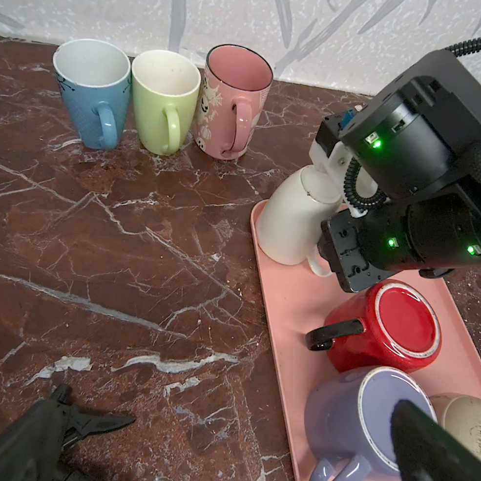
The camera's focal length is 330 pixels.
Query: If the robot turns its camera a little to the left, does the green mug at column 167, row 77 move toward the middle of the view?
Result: yes
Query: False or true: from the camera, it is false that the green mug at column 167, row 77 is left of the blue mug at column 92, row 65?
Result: true
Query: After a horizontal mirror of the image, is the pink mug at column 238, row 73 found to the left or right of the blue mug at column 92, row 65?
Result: left
